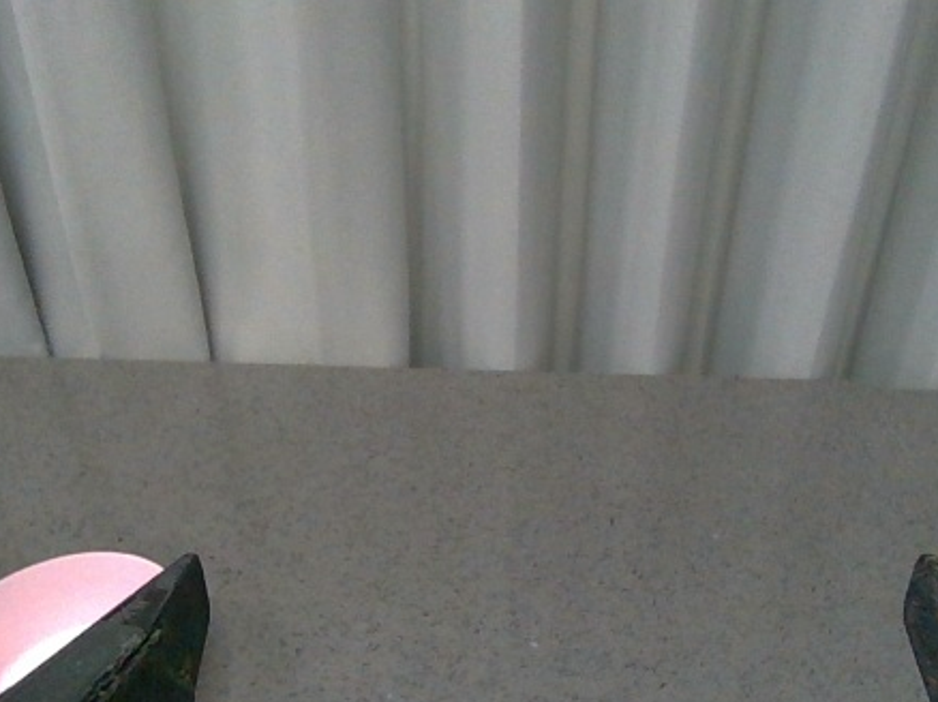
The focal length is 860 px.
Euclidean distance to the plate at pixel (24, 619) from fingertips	43cm
